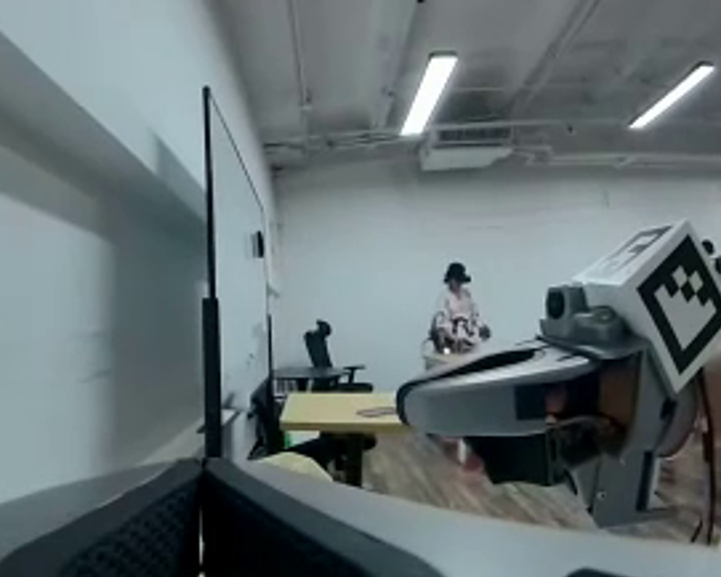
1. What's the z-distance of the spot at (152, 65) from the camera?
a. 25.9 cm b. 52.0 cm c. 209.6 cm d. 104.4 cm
d
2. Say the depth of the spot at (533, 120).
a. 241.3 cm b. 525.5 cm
b
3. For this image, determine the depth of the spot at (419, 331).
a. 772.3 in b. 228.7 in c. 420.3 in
b
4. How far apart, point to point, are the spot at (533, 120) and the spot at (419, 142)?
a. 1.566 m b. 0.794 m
a
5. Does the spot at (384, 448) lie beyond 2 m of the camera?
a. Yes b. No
a
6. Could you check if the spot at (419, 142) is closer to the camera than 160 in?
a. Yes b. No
b
